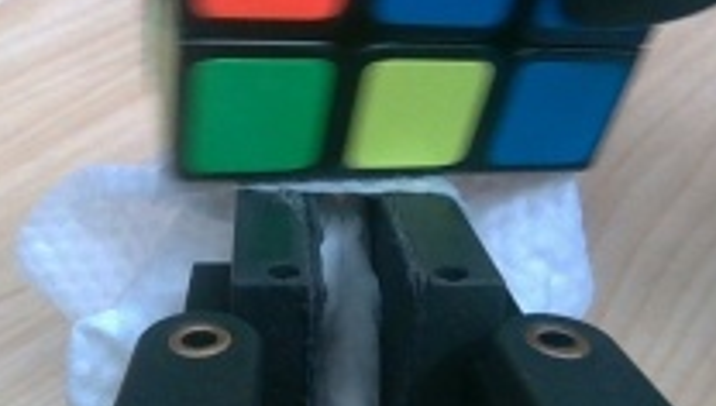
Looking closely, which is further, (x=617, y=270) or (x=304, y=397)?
(x=617, y=270)

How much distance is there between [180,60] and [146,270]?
0.166ft

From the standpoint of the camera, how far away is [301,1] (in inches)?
2.96

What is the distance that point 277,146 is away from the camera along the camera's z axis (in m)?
0.085

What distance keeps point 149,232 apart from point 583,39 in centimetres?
6.8

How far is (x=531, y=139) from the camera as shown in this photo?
9.5 centimetres

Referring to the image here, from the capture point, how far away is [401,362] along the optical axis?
0.080 m

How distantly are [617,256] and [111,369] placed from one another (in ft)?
0.524

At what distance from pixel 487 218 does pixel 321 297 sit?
0.026 metres

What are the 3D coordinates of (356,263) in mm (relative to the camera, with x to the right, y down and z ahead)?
(-1, 8, 95)

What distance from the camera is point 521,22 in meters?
0.084

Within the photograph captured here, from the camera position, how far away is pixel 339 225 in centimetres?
9.9

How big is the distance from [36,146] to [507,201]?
177 mm

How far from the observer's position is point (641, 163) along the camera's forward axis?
0.836 ft

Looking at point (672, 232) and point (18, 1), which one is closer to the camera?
point (672, 232)

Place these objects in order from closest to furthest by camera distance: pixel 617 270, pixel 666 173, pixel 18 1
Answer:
pixel 617 270
pixel 666 173
pixel 18 1

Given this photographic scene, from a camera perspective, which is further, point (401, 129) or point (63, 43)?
point (63, 43)

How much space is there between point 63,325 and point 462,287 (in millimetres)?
144

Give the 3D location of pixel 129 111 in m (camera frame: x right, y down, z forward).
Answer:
(-0.077, -0.031, 0.243)

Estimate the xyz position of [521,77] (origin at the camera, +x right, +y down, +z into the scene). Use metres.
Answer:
(0.018, -0.014, 0.088)

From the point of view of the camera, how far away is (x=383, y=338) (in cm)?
8.7

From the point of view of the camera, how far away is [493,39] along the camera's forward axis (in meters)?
0.084

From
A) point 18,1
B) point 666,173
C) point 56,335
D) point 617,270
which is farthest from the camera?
point 18,1
